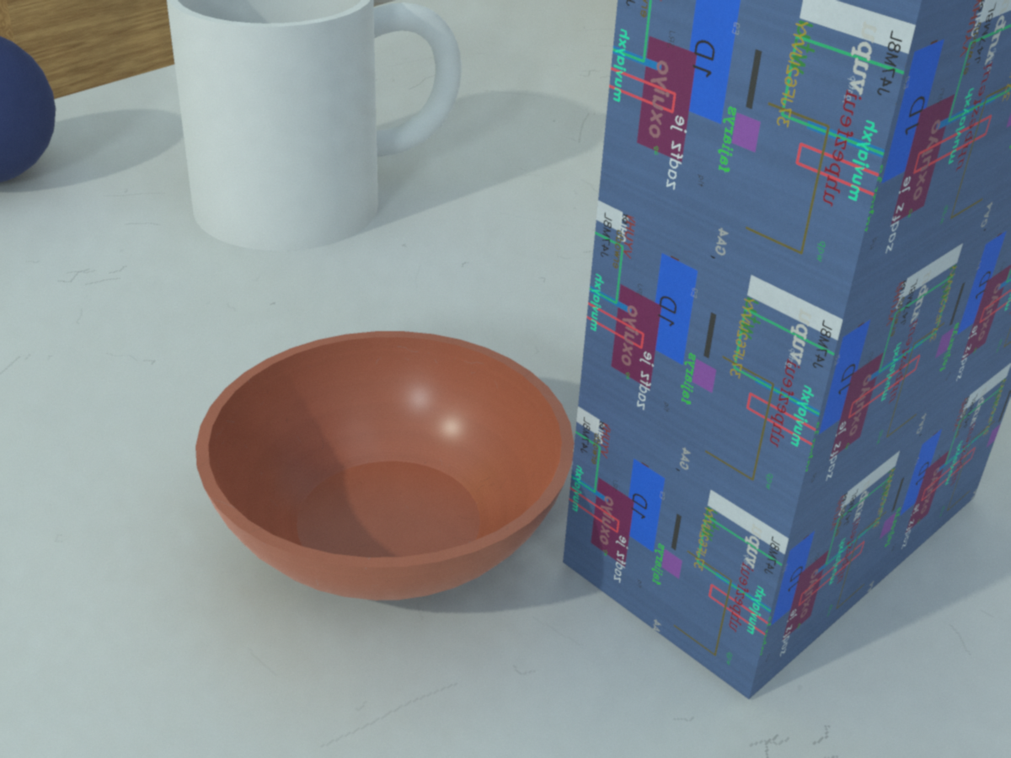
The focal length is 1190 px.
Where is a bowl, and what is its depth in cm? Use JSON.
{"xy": [384, 461], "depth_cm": 32.7}
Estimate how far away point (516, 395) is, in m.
0.317
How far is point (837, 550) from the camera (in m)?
0.266
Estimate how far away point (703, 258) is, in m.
0.228
